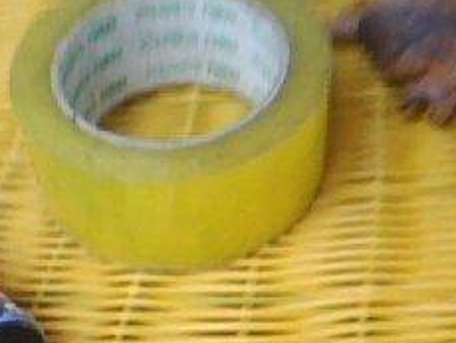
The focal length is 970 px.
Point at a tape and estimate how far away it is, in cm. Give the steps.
Location: (151, 203)
Endpoints: (17, 112), (326, 124)
Apparent size = √((326 − 17)² + (124 − 112)²) = 309 px
True size ≈ 10.2 cm
Depth = focal length × true size / apparent size = 970 × 10.2 / 309 = 32.0 cm
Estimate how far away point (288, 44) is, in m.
0.331
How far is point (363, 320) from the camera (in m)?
0.316
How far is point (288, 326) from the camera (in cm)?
32.0
